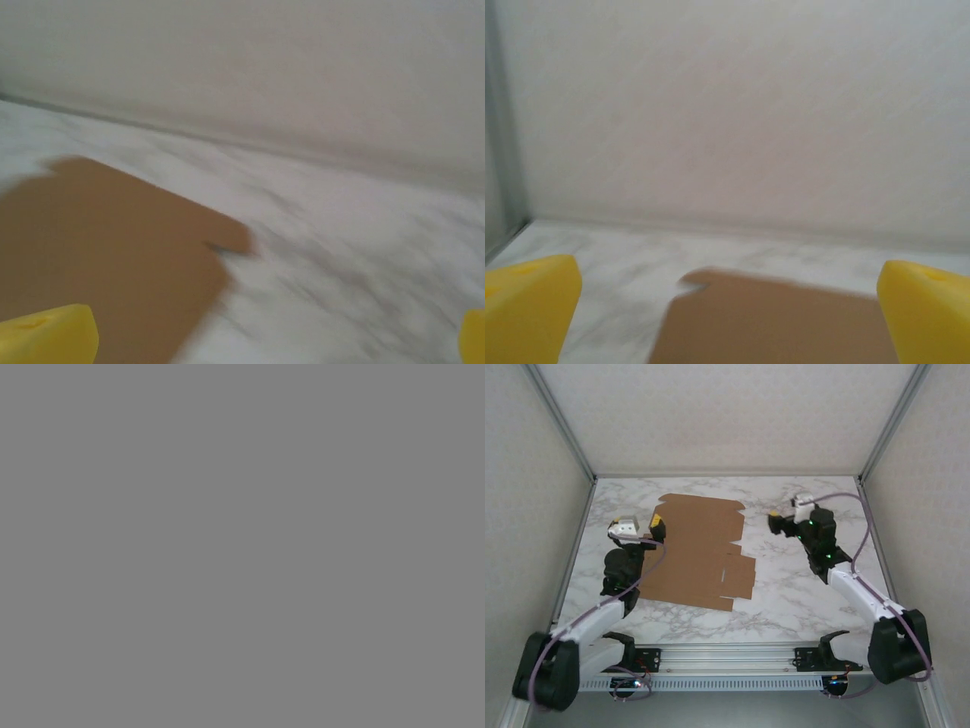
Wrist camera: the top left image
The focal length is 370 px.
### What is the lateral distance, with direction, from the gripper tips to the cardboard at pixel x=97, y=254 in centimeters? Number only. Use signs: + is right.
-20.1

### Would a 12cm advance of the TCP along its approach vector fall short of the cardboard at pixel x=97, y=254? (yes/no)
Yes

